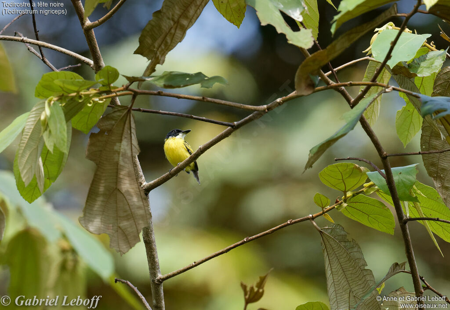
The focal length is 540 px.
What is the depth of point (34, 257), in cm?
69.3
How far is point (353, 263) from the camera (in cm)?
79.9
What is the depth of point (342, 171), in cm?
76.0
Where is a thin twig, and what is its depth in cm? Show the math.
Location: (183, 115)
Endpoints: (108, 105), (234, 124)
Apparent span = √((234 − 108)² + (124 − 105)²) = 127 px
True span ≈ 17.5 cm
Distance = focal length × true span ÷ apparent span = 540 × 17.5 ÷ 127 = 74.4 cm
